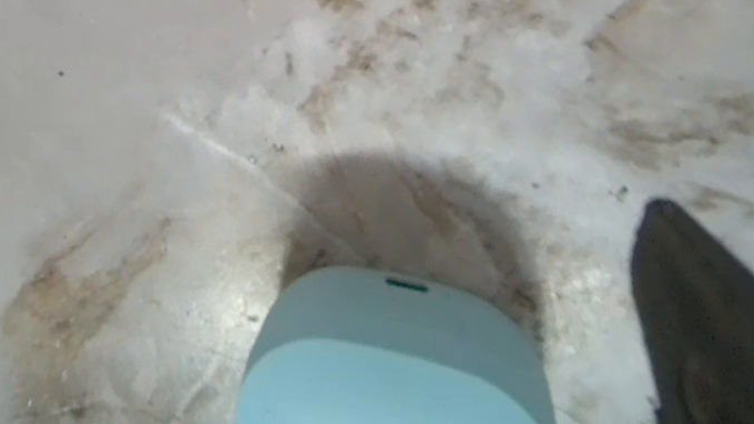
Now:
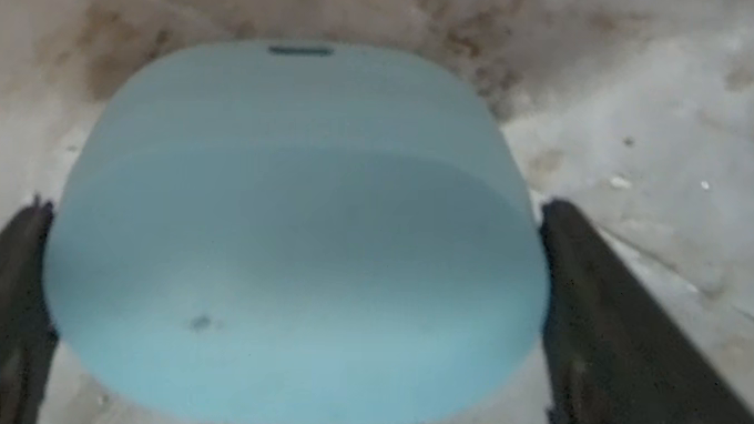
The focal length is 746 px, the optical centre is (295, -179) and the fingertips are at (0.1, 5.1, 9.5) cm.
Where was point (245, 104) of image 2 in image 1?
[373, 320]
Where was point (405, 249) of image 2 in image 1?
out of view
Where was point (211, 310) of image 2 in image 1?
out of view
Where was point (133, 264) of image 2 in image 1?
[290, 411]
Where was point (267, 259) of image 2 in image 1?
out of view
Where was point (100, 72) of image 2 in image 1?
[277, 271]
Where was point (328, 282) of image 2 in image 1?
out of view
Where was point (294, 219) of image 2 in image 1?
[398, 405]
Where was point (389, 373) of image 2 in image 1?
out of view
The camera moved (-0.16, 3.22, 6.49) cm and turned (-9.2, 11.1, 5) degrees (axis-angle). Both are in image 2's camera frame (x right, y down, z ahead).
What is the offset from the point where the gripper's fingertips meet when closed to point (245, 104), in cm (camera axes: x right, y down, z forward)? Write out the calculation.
In image 1: (373, 320)
Lens distortion: small, but non-square pixels can throw off triangulation
Depth: about 8.6 cm
Right of the camera: about -0.6 cm
Down from the camera: about 3.0 cm
Offset = (right, down, depth) - fingertips = (-0.6, 3.0, 8.6) - (0.1, 5.1, 9.5) = (-0.7, -2.1, -0.9) cm
Between the fingers? no
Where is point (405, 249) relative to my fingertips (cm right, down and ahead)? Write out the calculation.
In image 1: out of view, so can't triangulate
Depth: about 8.3 cm
Right of the camera: about 1.2 cm
Down from the camera: about 4.4 cm
Offset = (right, down, depth) - fingertips = (1.2, 4.4, 8.3) - (0.1, 5.1, 9.5) = (1.1, -0.7, -1.2) cm
Between the fingers? maybe
